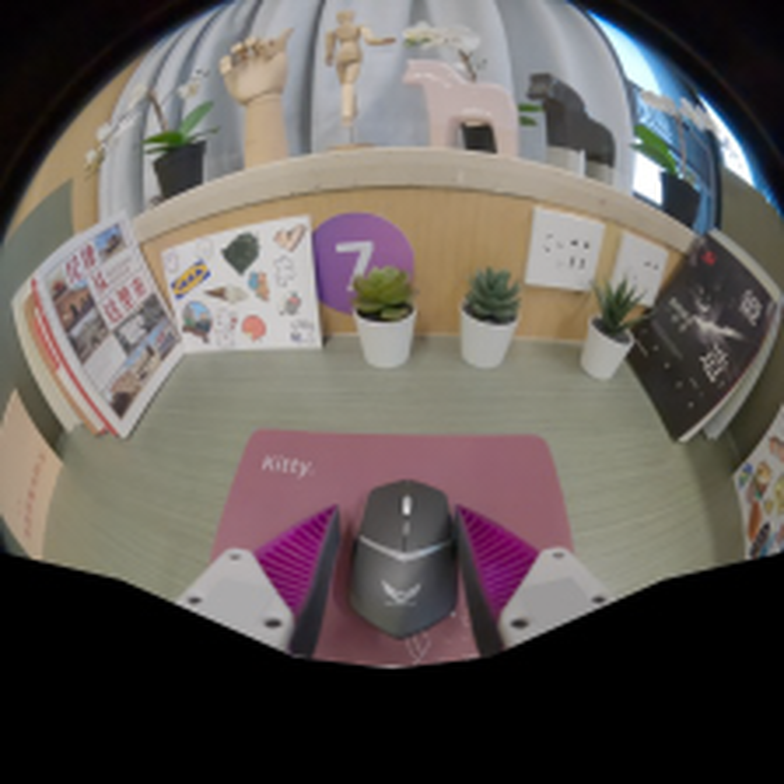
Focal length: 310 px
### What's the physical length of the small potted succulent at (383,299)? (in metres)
~0.098 m.

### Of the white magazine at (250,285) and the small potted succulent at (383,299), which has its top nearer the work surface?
The small potted succulent.

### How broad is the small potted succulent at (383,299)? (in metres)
~0.057 m.

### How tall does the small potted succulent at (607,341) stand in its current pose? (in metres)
~0.100 m.

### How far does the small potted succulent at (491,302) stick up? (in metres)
~0.094 m.

